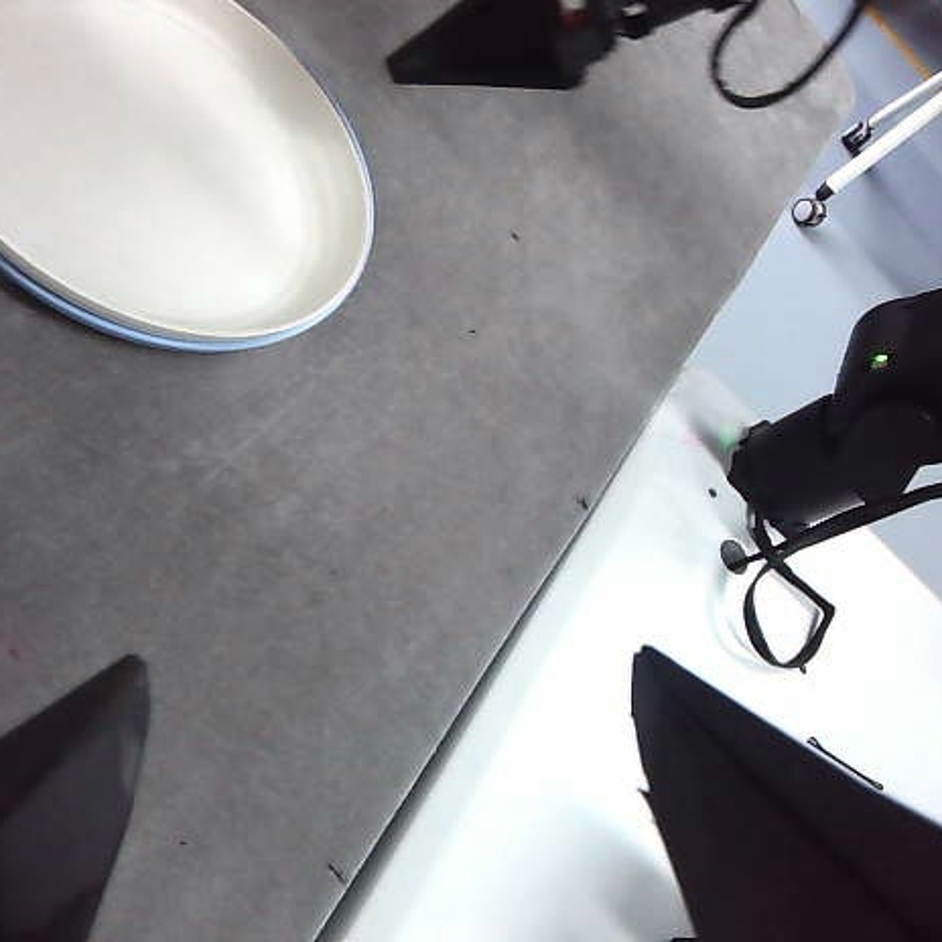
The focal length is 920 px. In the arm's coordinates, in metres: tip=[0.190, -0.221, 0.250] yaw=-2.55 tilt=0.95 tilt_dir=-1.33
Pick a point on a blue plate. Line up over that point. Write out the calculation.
Blue plate: pixel (84, 319)
Spot straight below the gripper: (96, 859)
Error right in the picture ≈ -0.038 m
Error up in the picture ≈ 0.192 m
Picture right, in the arm's axes = (cos(yaw), sin(yaw)) = (cos(-2.55), sin(-2.55)) = (-0.830, -0.558)
Picture up, in the arm's axes = (-sin(yaw), cos(yaw)) = (0.558, -0.830)
Move = error right * picture right + error up * picture up = -0.038 * (-0.830, -0.558) + 0.192 * (0.558, -0.830) = (0.139, -0.138) m
New position = tip + move = (0.190, -0.221) + (0.139, -0.138) = (0.329, -0.359) m
Length of the move = sqrt(0.139^2 + (-0.138)^2) = 0.196 m
Lined up before the move (within 0.02 m)? 0.196 >= 0.02, so no
